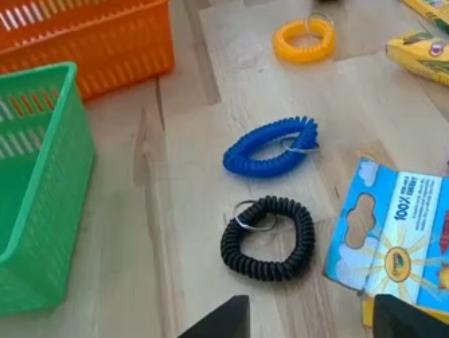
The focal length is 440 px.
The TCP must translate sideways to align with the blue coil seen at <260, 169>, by 1.9 centimetres left.
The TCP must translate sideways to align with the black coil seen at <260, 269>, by 1.7 centimetres left.
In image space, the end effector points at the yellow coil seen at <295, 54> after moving up.
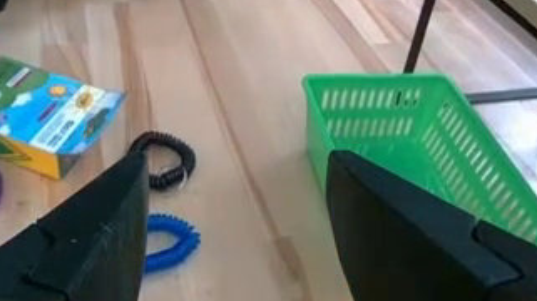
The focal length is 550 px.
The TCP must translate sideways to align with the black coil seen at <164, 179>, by 3.5 centimetres left.
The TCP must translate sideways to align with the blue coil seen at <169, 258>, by 2.9 centimetres left.
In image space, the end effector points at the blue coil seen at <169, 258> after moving down.
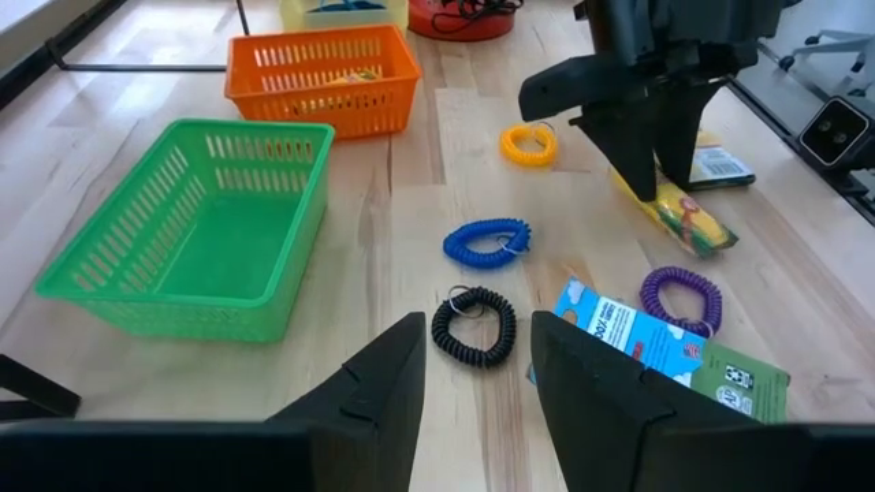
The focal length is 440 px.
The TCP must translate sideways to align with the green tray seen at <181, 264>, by 17.9 centimetres left.
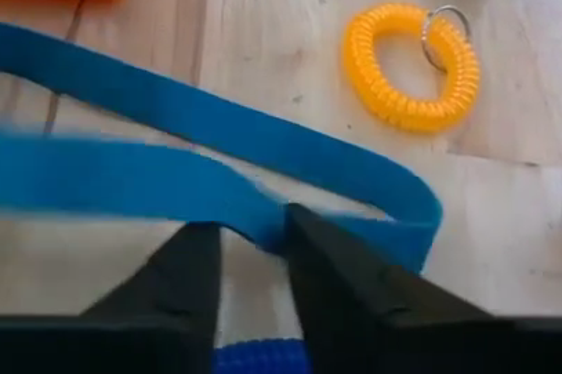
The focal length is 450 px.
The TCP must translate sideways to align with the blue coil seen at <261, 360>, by 0.1 centimetres right.
